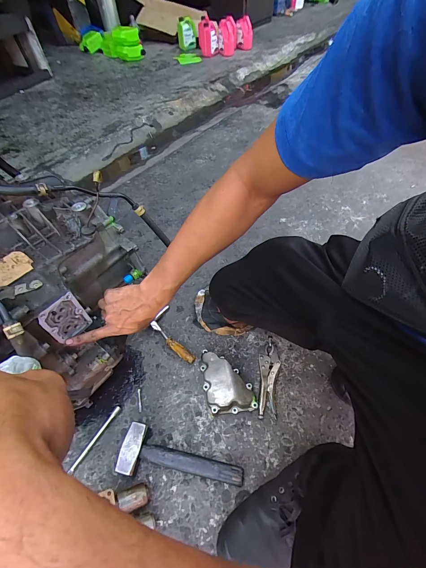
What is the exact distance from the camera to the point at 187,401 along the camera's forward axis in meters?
0.629

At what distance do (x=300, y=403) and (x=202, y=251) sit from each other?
43.5 cm

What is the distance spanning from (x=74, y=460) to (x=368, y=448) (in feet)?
1.930

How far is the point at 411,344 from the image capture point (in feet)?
1.102

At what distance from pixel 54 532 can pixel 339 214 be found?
43.87 inches

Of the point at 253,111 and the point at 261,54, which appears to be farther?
the point at 261,54

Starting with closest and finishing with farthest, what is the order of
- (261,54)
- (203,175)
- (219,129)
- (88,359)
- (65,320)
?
(65,320)
(88,359)
(203,175)
(219,129)
(261,54)

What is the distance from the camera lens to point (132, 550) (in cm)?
6.4

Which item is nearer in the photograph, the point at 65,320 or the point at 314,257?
the point at 65,320

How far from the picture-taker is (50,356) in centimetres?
46.5

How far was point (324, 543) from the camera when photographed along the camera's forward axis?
0.192 meters

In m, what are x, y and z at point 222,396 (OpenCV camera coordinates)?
(0.020, 0.242, 0.584)

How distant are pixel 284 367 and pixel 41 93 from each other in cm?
222.0

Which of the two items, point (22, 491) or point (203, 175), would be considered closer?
point (22, 491)

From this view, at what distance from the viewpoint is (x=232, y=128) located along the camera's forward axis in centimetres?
144.1

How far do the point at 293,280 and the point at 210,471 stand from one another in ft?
1.325

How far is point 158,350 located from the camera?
0.711 meters

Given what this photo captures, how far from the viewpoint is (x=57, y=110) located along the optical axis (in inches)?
62.60

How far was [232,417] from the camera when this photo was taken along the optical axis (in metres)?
0.604

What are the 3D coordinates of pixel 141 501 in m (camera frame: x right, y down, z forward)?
(-0.130, 0.396, 0.494)

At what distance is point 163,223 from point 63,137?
90.7cm

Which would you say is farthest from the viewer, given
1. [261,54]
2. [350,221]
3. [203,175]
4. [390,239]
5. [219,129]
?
[261,54]

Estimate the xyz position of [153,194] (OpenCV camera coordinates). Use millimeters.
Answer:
(-246, -372, 1123)
